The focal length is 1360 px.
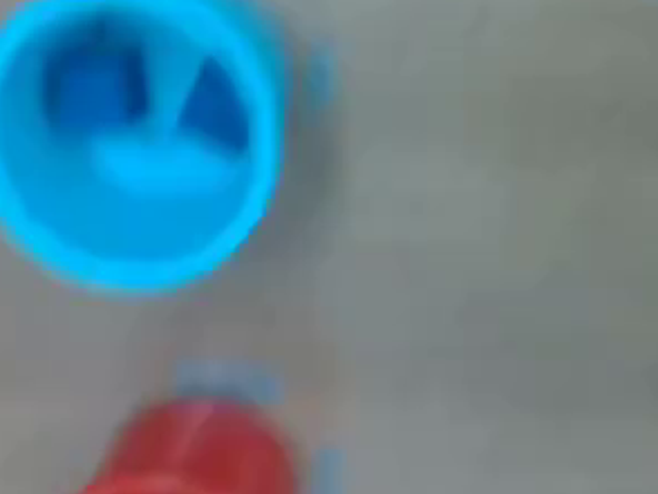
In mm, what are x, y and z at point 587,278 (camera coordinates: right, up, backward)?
(99, -12, -519)

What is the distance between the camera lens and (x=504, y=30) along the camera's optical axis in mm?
482

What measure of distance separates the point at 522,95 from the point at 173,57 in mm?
128

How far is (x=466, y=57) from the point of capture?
0.488 metres

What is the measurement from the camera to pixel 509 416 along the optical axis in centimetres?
54.9

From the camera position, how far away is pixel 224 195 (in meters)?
0.496

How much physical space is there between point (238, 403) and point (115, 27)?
0.534 ft

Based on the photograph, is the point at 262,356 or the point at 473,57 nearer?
the point at 473,57

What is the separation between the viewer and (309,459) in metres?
0.569

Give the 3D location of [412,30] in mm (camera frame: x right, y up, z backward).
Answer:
(30, 78, -486)

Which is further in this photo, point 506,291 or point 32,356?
point 32,356

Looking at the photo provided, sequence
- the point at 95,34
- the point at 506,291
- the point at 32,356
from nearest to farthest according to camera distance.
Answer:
the point at 95,34
the point at 506,291
the point at 32,356

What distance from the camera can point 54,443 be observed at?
1.902 feet

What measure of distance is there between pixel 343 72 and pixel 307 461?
169mm

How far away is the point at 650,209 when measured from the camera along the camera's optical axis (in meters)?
0.504

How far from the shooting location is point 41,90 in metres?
0.481

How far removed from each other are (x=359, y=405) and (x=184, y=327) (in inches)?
3.01

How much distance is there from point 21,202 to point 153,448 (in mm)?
116

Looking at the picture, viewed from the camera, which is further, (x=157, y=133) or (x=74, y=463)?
(x=74, y=463)

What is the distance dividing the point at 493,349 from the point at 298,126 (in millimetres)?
118

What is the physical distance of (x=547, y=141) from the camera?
1.634ft

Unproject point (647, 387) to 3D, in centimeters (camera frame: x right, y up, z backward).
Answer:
(12.6, -5.6, -53.6)

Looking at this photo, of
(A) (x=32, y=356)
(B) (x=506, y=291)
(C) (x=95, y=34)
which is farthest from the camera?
(A) (x=32, y=356)
